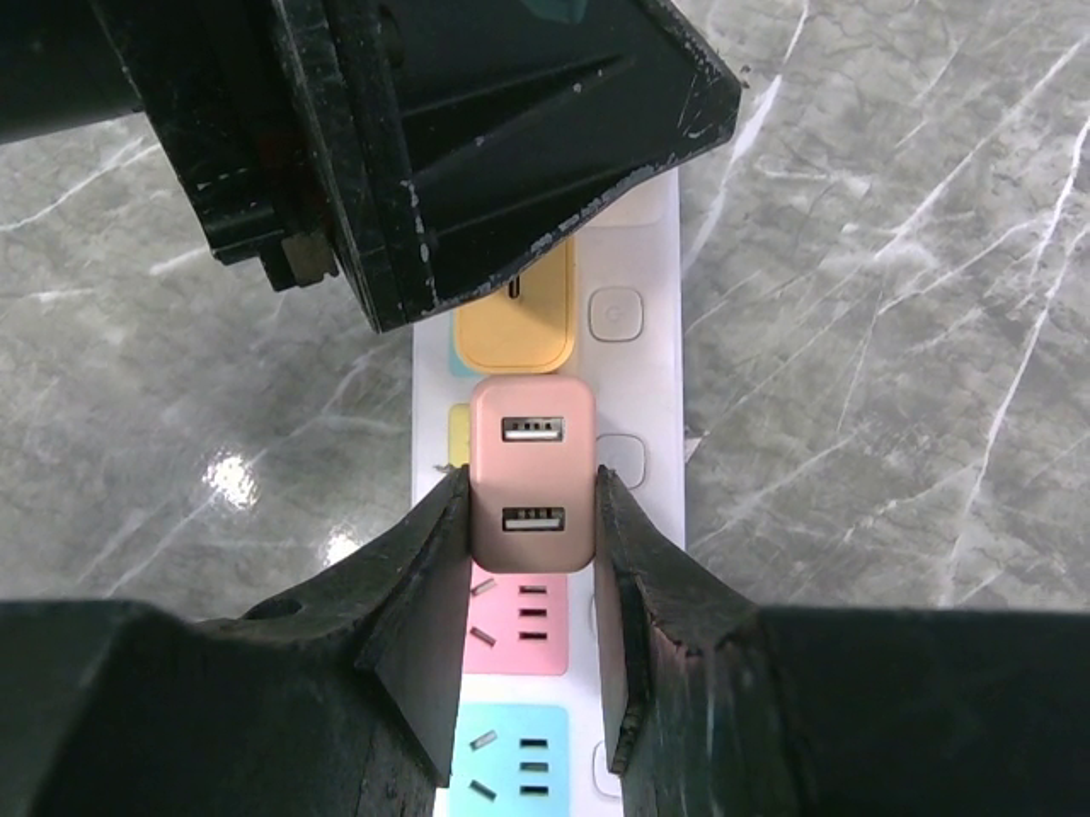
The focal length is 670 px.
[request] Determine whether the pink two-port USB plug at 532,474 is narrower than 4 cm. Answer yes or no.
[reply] Yes.
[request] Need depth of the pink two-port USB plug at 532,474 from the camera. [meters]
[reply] Looks like 0.134 m.
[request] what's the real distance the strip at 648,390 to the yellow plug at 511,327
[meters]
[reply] Around 0.048 m.
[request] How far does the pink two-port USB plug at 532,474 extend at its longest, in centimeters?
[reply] That's around 3.9 cm.
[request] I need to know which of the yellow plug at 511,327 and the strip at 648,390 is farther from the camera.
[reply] It's the strip.
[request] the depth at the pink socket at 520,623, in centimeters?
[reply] Roughly 17.6 cm from the viewpoint.
